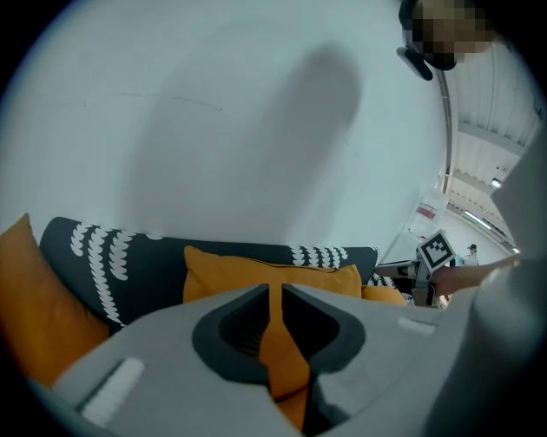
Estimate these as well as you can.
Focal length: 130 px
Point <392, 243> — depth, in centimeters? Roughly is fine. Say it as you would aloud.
ninety-nine centimetres
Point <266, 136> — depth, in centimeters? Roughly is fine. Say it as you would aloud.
twenty-seven centimetres
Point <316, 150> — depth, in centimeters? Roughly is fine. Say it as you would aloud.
thirty-three centimetres
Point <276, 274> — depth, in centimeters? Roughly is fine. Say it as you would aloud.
twenty-eight centimetres
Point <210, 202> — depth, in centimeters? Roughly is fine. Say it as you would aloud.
twenty-eight centimetres
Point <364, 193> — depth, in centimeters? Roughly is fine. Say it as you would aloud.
forty-nine centimetres
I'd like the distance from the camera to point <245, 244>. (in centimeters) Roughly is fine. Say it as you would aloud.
thirty-five centimetres
